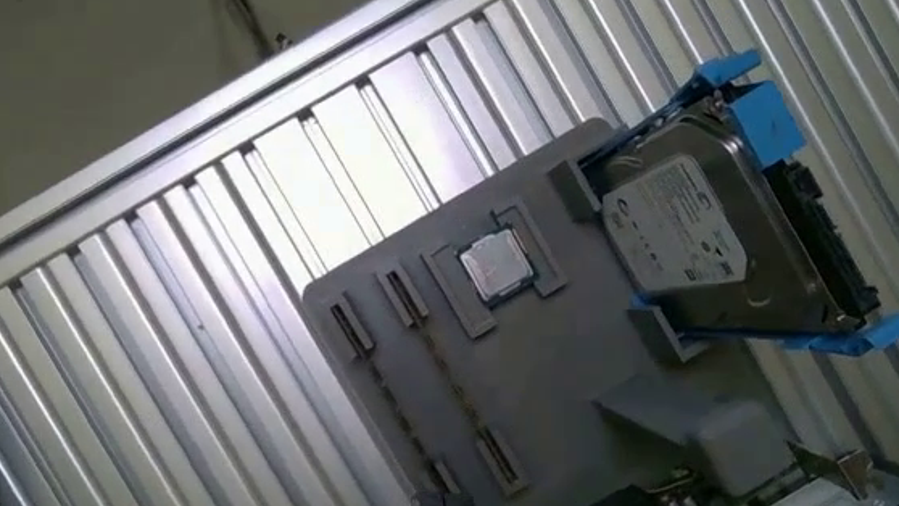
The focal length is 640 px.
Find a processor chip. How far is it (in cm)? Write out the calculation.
Pixel: (498, 268)
Opposite edges: (483, 237), (511, 293)
Size in pixels = √((511 − 483)² + (293 − 237)²) = 63 px
Actual size ≈ 3.5 cm
Distance = focal length × actual size ÷ size in pixels = 640 × 3.5 ÷ 63 = 35.6 cm
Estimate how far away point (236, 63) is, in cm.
115.6
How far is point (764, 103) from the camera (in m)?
0.22
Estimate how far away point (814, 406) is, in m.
0.38
